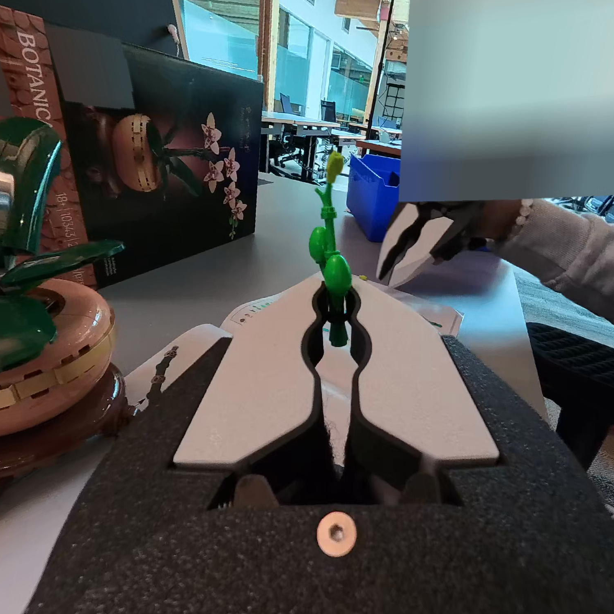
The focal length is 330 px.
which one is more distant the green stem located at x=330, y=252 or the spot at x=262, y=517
The green stem located at x=330, y=252 is the more distant one.
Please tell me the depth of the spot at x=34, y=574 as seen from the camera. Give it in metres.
0.134 metres or so.
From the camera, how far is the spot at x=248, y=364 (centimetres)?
About 8.8 centimetres from the camera.
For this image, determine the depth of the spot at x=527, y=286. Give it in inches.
Approximately 90.1 inches.
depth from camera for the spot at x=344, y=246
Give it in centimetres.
Around 50.1 centimetres.
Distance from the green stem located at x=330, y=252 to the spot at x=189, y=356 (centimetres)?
Roughly 16.1 centimetres.
